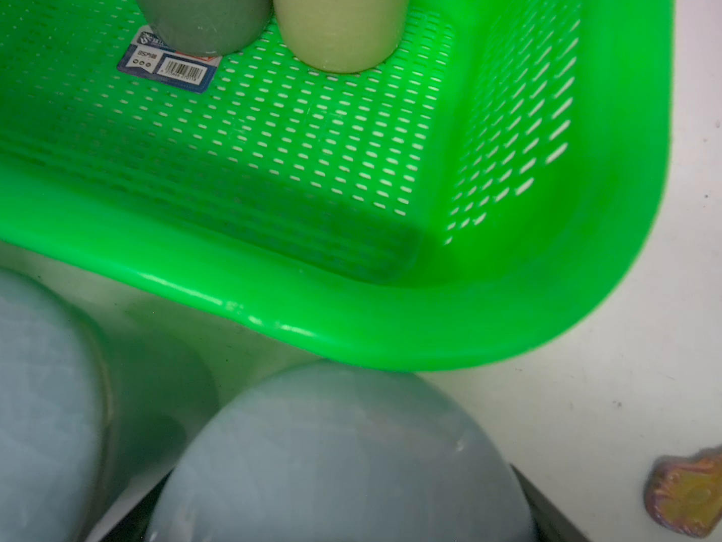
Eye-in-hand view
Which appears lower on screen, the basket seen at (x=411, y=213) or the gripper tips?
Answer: the gripper tips
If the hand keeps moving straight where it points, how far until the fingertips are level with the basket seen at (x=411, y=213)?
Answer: 114 millimetres
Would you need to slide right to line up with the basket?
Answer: yes
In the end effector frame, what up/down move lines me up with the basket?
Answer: 41 millimetres up
